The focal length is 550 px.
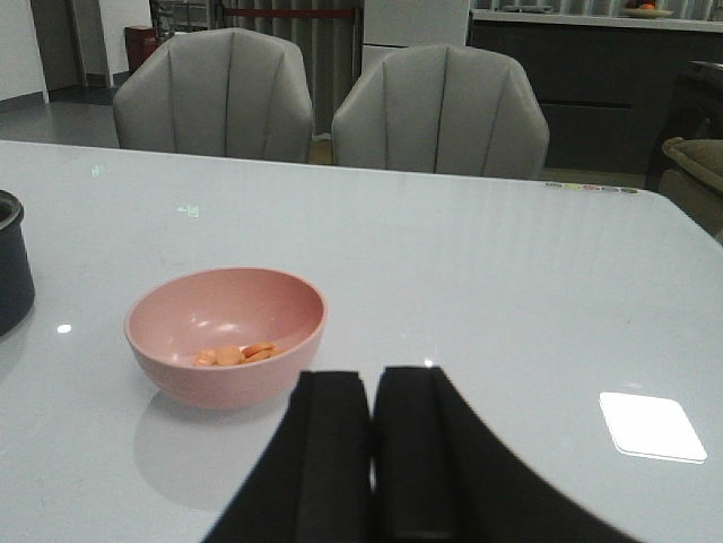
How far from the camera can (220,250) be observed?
610 mm

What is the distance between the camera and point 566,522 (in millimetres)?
69

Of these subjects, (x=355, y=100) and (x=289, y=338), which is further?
(x=355, y=100)

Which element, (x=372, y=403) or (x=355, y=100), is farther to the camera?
(x=355, y=100)

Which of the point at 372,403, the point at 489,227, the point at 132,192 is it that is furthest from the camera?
the point at 132,192

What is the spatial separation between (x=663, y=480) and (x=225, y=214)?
0.545 m

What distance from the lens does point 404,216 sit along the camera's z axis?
0.726 metres

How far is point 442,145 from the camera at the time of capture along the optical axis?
1327 millimetres

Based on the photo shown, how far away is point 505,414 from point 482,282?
0.200m

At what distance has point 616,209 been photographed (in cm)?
78.3

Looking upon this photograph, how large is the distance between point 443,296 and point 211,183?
43.0 cm

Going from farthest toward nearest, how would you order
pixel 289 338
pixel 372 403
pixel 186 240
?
pixel 186 240 → pixel 289 338 → pixel 372 403

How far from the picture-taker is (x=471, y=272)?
58.6 centimetres

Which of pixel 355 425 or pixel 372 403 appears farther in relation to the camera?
pixel 372 403

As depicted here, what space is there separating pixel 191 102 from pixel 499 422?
4.092 feet

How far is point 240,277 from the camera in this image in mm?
446

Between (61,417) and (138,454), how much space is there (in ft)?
0.219

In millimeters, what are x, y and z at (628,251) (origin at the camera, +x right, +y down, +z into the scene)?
(315, -8, 653)

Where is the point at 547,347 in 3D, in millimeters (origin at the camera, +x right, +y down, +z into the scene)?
(157, 74, 464)

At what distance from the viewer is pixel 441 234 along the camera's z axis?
26.61 inches

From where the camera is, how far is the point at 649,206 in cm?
80.3

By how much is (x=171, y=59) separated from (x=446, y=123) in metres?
0.692

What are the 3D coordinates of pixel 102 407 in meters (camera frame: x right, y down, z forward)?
(-0.172, 0.100, 0.377)
